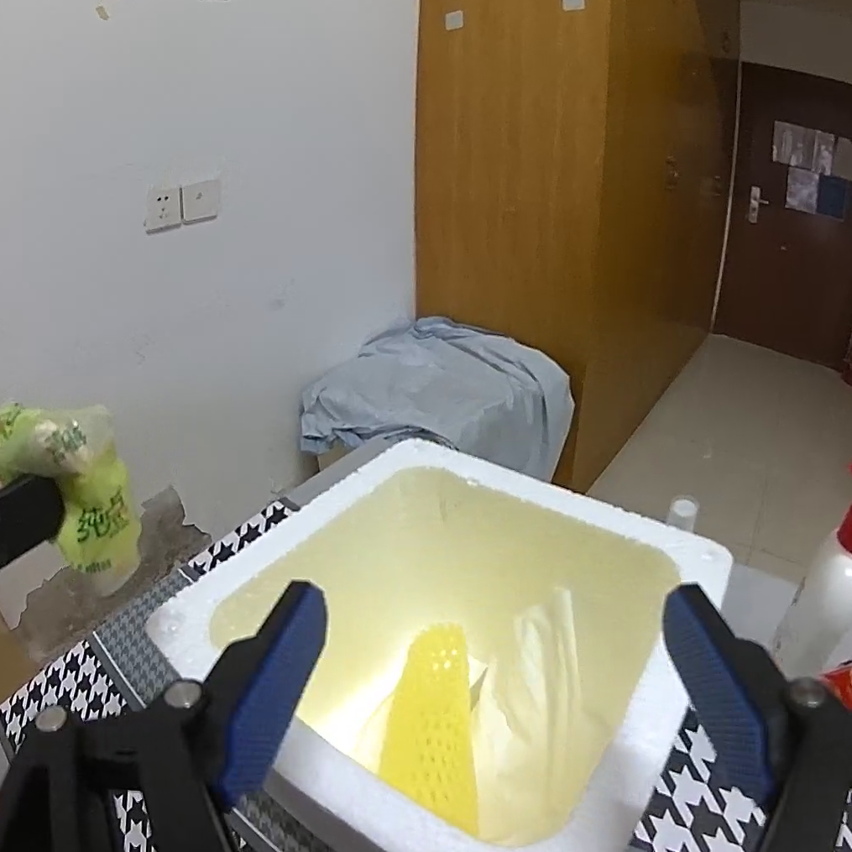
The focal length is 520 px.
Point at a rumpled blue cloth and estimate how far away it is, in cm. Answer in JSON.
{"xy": [442, 381], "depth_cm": 128.7}
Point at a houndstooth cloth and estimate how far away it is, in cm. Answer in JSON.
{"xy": [687, 793], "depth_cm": 24.6}
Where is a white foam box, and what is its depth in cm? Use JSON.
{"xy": [696, 564], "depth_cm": 20.0}
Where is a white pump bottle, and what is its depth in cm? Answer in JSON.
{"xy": [842, 577], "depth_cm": 22.0}
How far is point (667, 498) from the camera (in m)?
1.78
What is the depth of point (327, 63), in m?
0.96
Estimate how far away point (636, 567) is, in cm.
21.6
